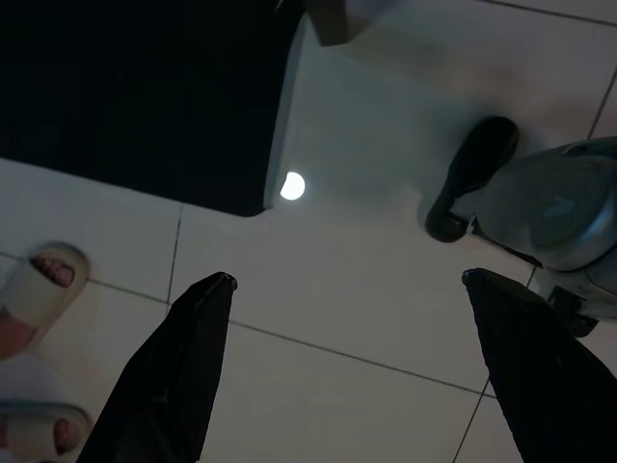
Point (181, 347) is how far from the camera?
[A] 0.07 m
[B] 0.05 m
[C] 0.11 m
[A] 0.07 m
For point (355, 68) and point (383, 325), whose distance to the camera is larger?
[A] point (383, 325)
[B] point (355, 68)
[A] point (383, 325)
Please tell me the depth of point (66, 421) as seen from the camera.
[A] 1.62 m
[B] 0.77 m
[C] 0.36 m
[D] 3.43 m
[B] 0.77 m
